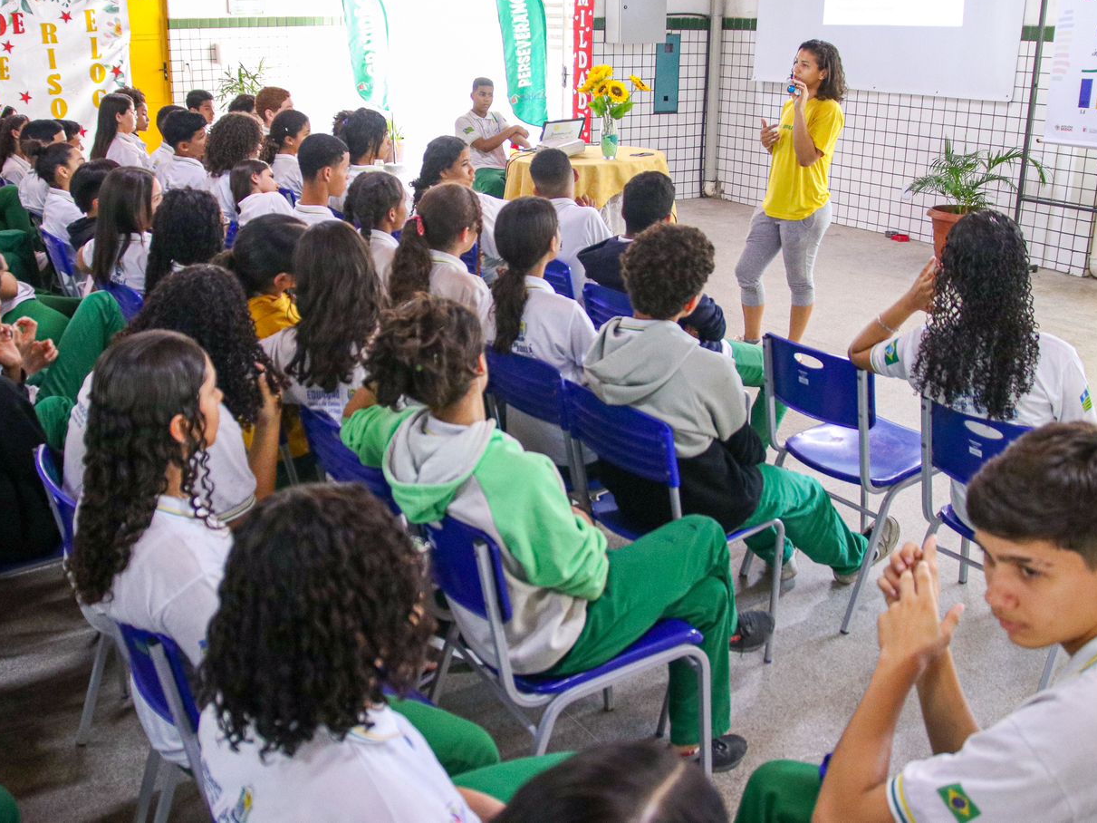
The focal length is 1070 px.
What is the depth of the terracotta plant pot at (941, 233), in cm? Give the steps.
Edges: (966, 209), (937, 258)
Real size ≈ 35.4 cm
Size in the image = √((966 - 937)² + (258 - 209)²) = 57 px
Depth = focal length · real size / size in the image = 1070 · 35.4 / 57 = 664.5 cm
